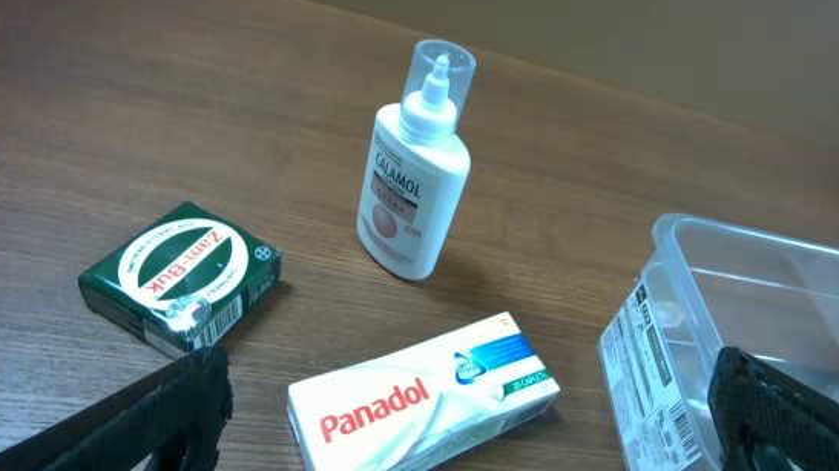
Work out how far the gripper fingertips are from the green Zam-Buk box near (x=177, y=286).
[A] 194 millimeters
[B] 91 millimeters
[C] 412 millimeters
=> A
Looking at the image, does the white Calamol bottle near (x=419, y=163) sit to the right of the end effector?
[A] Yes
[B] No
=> B
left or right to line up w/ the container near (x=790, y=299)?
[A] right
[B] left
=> A
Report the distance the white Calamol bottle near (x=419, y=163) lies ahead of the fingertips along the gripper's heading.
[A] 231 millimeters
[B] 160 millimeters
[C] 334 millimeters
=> B
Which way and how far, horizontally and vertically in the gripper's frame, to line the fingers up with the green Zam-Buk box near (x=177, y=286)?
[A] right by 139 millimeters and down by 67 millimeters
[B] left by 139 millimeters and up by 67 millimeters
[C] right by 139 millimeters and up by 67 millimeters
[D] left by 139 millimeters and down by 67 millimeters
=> D
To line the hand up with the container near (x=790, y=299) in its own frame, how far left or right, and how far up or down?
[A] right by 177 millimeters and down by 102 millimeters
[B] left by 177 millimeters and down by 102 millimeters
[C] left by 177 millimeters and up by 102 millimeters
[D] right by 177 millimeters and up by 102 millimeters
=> A
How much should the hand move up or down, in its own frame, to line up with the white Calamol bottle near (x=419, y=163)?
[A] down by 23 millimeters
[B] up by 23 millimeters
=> A
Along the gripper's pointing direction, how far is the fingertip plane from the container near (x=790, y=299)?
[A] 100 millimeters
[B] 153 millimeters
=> B
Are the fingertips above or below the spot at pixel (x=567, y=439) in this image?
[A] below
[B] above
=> B
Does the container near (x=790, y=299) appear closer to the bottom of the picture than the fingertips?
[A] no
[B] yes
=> A
